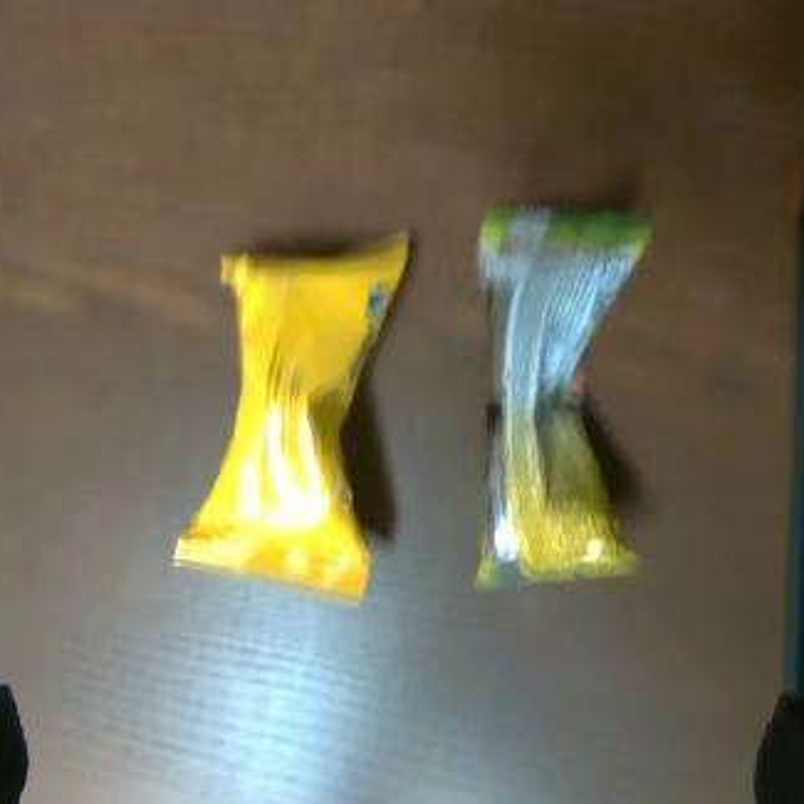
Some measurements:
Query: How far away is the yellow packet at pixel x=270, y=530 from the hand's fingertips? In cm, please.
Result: 17 cm.
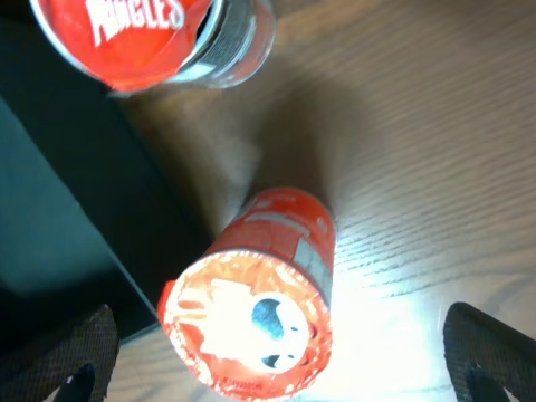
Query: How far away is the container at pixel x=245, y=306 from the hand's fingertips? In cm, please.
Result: 5 cm.
